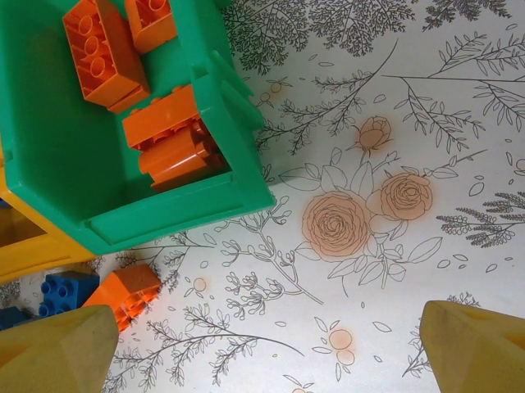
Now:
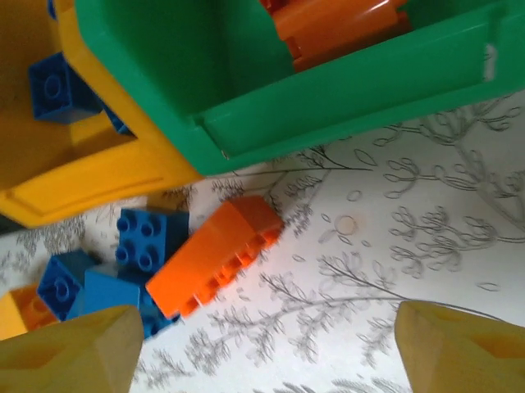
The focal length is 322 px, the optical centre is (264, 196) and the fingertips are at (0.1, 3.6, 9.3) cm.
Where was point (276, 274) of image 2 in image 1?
[157, 320]
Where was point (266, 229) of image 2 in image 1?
[144, 289]
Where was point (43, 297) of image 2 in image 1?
out of view
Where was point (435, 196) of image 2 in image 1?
[249, 265]
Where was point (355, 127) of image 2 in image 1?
[186, 227]
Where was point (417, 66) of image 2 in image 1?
[205, 198]
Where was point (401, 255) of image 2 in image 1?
[232, 305]
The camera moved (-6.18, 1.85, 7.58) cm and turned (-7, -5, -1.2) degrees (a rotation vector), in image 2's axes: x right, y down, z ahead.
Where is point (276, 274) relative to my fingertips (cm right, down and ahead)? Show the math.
Same point in image 1: (157, 320)
Lens distortion: small
Without the rotation = (157, 320) rotated by (7, 5, 1.2) degrees = (189, 272)
Shift in x = 189 - 276 = -87 px
Pixels from centre = 189 - 264 = -75 px
Depth = (focal length · move right - pixels from centre · move ahead) / shift = (322 · (-6.18) - (-75) · 7.58) / (-87) = (-1989.96 - (-568.5)) / (-87) = -1421.46 / (-87) = 16.3 cm
Right of the camera = (x - centre x) · depth / focal length = (276 - 264) · 16.3 / 322 = 0.6 cm
Down from the camera = (y - centre y) · depth / focal length = (274 - 196) · 16.3 / 322 = 3.9 cm
From the fingertips = (right, down, depth) - fingertips = (0.6, 3.9, 16.3) - (0.1, 3.6, 9.3) = (0.5, 0.3, 7.0) cm
If I closed now, would that point be between the fingertips? no
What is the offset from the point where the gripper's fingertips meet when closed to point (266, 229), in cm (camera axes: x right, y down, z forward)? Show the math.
Same point in image 1: (144, 289)
Lens distortion: small
Without the rotation = (144, 289) rotated by (7, 5, 1.2) degrees = (176, 244)
Shift in x = 176 - 266 = -90 px
Pixels from centre = 176 - 264 = -88 px
Depth = (focal length · move right - pixels from centre · move ahead) / shift = (322 · (-6.18) - (-88) · 7.58) / (-90) = (-1989.96 - (-667.04)) / (-90) = -1322.92 / (-90) = 14.7 cm
Right of the camera = (x - centre x) · depth / focal length = (266 - 264) · 14.7 / 322 = 0.1 cm
Down from the camera = (y - centre y) · depth / focal length = (229 - 196) · 14.7 / 322 = 1.5 cm
From the fingertips = (right, down, depth) - fingertips = (0.1, 1.5, 14.7) - (0.1, 3.6, 9.3) = (0.0, -2.1, 5.4) cm
If I closed now, would that point be between the fingertips? no
